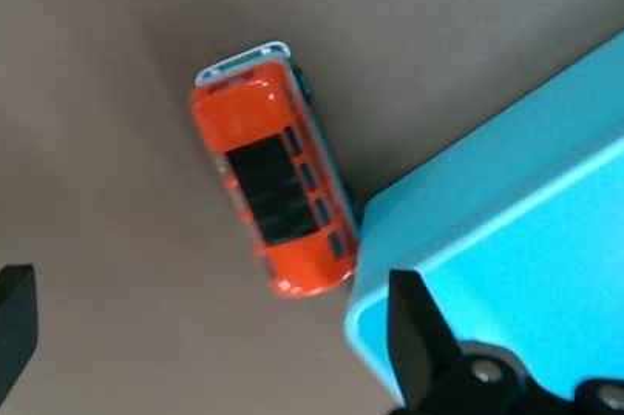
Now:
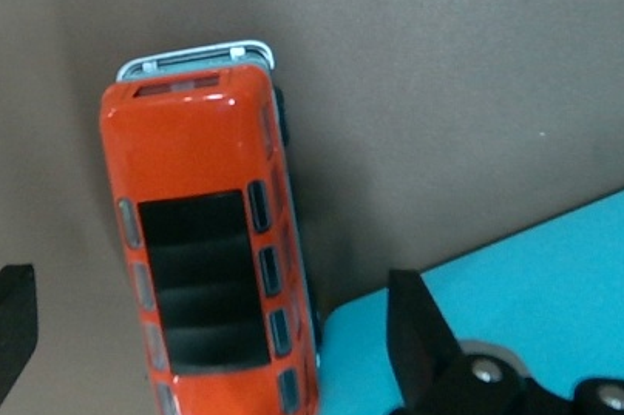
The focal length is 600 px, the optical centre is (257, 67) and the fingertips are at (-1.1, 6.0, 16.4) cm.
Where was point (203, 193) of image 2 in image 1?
[258, 139]
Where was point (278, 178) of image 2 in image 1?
[303, 122]
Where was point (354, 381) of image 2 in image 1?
[382, 239]
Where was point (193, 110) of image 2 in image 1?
[243, 93]
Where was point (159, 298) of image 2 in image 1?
[250, 203]
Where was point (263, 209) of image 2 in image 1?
[296, 141]
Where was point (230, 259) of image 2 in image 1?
[283, 173]
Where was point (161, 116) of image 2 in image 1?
[226, 101]
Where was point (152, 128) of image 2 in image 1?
[222, 109]
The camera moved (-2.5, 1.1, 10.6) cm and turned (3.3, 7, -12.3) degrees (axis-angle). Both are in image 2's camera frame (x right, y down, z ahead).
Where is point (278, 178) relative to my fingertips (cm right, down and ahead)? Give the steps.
In image 1: (303, 122)
Lens distortion: small
Corrected for the turn = (303, 122) rotated by (-3.3, -7, 12.3) degrees = (214, 158)
Shift in x = 214 - 278 = -64 px
Pixels from centre = 214 - 257 = -43 px
Depth = (focal length * move right - pixels from centre * move ahead) / shift = (600 * (-2.5) - (-43) * 10.6) / (-64) = (-1500 - (-455.8)) / (-64) = -1044.2 / (-64) = 16.3 cm
Right of the camera = (x - centre x) * depth / focal length = (278 - 257) * 16.3 / 600 = 0.6 cm
Down from the camera = (y - centre y) * depth / focal length = (178 - 67) * 16.3 / 600 = 3.0 cm
From the fingertips = (right, down, depth) - fingertips = (0.6, 3.0, 16.3) - (-1.1, 6.0, 16.4) = (1.7, -3.0, -0.1) cm
Is that point where the fingertips would close? no
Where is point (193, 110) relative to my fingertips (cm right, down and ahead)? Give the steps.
In image 1: (243, 93)
Lens distortion: small
Corrected for the turn = (243, 93) rotated by (-3.3, -7, 12.3) degrees = (160, 116)
Shift in x = 160 - 193 = -33 px
Pixels from centre = 160 - 257 = -97 px
Depth = (focal length * move right - pixels from centre * move ahead) / shift = (600 * (-2.5) - (-97) * 10.6) / (-33) = (-1500 - (-1028.2)) / (-33) = -471.8 / (-33) = 14.3 cm
Right of the camera = (x - centre x) * depth / focal length = (193 - 257) * 14.3 / 600 = -1.5 cm
Down from the camera = (y - centre y) * depth / focal length = (110 - 67) * 14.3 / 600 = 1.0 cm
From the fingertips = (right, down, depth) - fingertips = (-1.5, 1.0, 14.3) - (-1.1, 6.0, 16.4) = (-0.4, -5.0, -2.1) cm
Is that point where the fingertips would close? no
